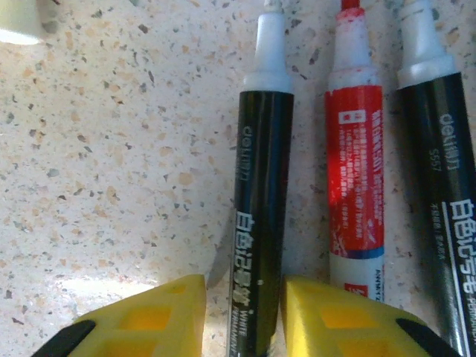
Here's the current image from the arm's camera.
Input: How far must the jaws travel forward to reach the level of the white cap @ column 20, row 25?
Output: About 1 inch.
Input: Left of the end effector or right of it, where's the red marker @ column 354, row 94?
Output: Right.
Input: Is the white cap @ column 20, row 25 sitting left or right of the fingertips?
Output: Left.
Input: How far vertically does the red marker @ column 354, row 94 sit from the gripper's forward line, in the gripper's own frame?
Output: Up by 2 inches.
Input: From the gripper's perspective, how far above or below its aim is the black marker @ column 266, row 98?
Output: Up by 2 inches.
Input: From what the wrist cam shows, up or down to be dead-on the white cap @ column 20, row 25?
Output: Up.
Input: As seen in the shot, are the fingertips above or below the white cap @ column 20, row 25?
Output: In the shot, the fingertips are below the white cap @ column 20, row 25.
